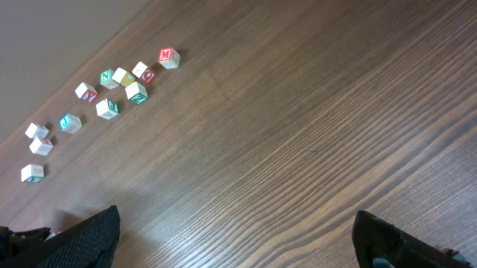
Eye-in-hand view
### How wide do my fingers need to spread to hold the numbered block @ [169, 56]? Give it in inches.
1.6 in.

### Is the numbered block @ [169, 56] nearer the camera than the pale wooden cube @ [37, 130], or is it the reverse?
The numbered block.

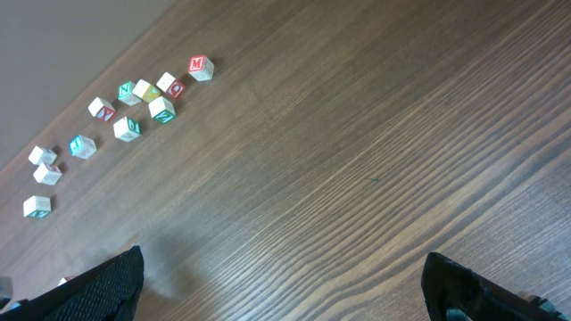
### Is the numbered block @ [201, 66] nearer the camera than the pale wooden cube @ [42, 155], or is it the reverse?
The numbered block.

